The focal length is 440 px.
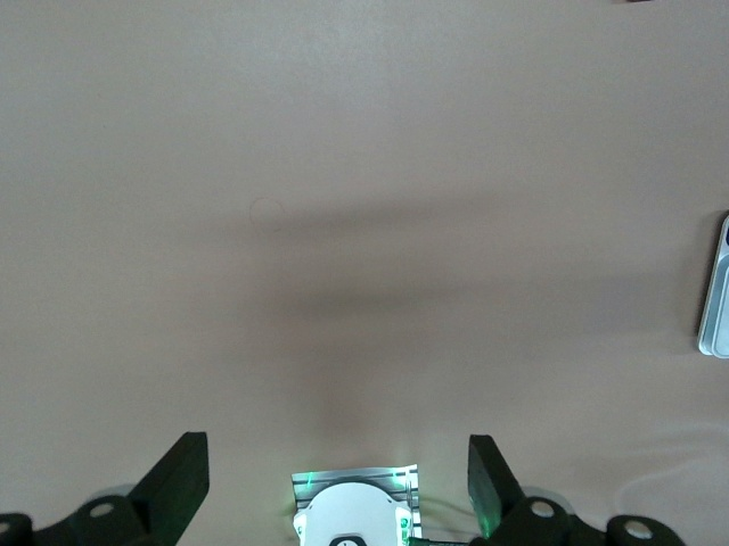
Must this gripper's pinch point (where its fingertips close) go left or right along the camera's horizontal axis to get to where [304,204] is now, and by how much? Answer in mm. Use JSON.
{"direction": "left", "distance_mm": 65}

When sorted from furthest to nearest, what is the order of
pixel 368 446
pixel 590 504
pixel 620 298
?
pixel 590 504 → pixel 368 446 → pixel 620 298

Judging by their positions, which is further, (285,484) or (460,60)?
(285,484)

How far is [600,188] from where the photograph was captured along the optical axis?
530 mm

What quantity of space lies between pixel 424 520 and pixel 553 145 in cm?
61.1

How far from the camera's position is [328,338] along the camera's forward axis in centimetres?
59.6

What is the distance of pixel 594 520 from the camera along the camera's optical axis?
737mm

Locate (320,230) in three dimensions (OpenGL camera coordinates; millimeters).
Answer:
(-58, 58, -541)

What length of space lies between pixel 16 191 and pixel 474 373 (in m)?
0.621

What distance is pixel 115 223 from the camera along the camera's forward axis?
20.91 inches

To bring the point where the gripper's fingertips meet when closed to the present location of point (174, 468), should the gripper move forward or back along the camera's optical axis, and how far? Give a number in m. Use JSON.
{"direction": "back", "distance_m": 0.039}

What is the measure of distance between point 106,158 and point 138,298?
176 millimetres

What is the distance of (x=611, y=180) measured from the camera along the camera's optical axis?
0.527 m

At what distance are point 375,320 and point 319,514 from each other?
0.316m

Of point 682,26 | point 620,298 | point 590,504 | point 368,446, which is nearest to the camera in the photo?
point 682,26

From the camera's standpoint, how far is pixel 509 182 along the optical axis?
1.723 feet

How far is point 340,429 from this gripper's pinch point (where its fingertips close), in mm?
516

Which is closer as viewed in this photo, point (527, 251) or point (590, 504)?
point (527, 251)

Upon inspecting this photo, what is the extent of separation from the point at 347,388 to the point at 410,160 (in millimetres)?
324

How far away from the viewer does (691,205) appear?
540 millimetres

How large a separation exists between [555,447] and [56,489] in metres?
0.779

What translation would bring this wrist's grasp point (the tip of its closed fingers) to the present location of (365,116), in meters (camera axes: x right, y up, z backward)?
(0.007, 0.243, -0.329)

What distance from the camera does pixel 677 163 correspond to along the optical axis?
1.710ft

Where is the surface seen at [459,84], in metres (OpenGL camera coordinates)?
(0.101, 0.213, -0.484)

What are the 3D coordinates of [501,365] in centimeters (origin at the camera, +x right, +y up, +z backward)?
(18.8, -12.3, -61.9)

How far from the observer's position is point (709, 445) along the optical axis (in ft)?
2.238
